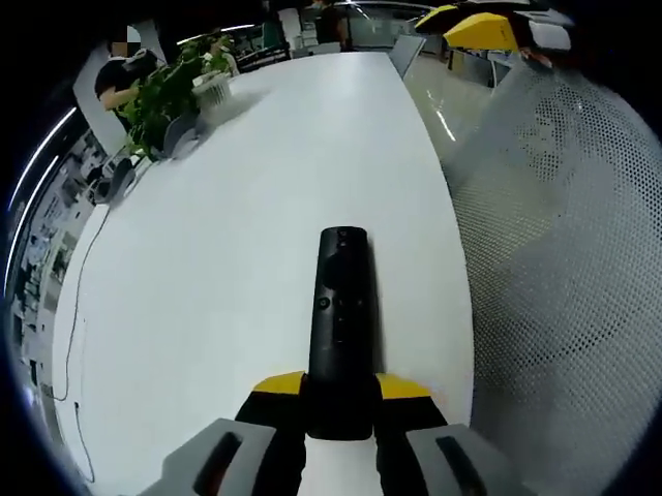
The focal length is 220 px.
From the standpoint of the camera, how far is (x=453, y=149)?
211 mm

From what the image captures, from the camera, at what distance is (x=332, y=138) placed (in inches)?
10.32

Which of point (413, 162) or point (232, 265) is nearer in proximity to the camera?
point (232, 265)

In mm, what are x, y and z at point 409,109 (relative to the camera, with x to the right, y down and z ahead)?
(119, -277, 300)

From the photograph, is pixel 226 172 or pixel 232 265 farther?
pixel 226 172

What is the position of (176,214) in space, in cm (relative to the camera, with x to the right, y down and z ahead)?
(-23.4, -7.3, 23.7)

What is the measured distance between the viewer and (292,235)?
0.631 feet

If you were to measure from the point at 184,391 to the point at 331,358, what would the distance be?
151mm

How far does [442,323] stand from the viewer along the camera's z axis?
5.69 inches

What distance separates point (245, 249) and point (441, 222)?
183 mm

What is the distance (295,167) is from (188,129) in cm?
32.9

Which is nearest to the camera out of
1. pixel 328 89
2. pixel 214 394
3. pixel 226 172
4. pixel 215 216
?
pixel 214 394

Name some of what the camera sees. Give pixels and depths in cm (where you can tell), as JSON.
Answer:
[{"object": "long black remote control", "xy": [341, 309], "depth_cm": 12.4}, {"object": "white table", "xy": [239, 207], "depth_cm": 22.0}, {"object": "potted plant", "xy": [167, 88]}]

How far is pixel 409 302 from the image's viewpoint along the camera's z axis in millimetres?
155

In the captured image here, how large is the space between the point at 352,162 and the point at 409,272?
14.6 cm

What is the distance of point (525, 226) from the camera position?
0.126m

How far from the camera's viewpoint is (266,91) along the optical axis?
0.450 m

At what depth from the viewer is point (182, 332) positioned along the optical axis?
0.160 meters
